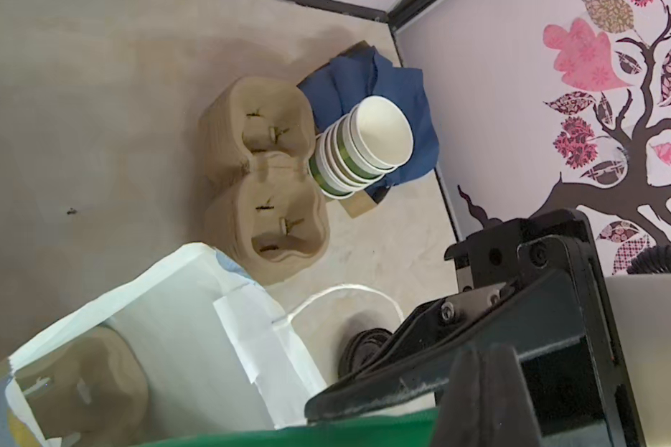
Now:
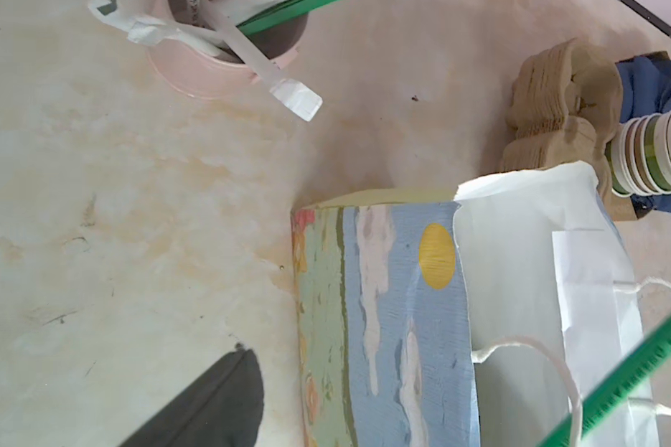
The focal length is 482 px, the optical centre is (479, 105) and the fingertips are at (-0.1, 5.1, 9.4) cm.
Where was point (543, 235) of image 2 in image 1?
[210, 306]
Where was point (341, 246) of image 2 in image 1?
out of view
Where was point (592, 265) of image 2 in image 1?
[253, 317]
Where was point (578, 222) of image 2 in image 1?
[229, 285]
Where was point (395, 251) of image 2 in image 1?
out of view
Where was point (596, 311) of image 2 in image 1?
[271, 353]
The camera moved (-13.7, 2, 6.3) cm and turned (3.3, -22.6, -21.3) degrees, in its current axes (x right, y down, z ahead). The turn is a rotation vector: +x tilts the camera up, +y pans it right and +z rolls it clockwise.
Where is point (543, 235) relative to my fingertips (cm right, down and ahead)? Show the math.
In image 1: (210, 306)
Lens distortion: small
Without the rotation = (210, 306) rotated by (-3.3, 22.6, 21.3) degrees = (367, 241)
Shift in x = 367 - 543 = -176 px
Pixels from centre = 367 - 479 = -112 px
Depth = (focal length · move right - pixels from centre · move ahead) / shift = (482 · (-13.7) - (-112) · 6.3) / (-176) = (-6603.4 - (-705.6)) / (-176) = -5897.8 / (-176) = 33.5 cm
Right of the camera ≈ 4.4 cm
Down from the camera ≈ 8.5 cm
Offset = (right, down, depth) - fingertips = (4.4, 8.5, 33.5) - (-0.1, 5.1, 9.4) = (4.5, 3.4, 24.1) cm
Would closing now pinch that exact spot? no
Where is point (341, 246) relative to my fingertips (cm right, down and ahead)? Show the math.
In image 1: out of view, so can't triangulate
Depth by eye ≈ 33.3 cm
Right of the camera ≈ -9.6 cm
Down from the camera ≈ 9.1 cm
Offset = (right, down, depth) - fingertips = (-9.6, 9.1, 33.3) - (-0.1, 5.1, 9.4) = (-9.5, 4.0, 23.9) cm
Would closing now pinch that exact spot? no
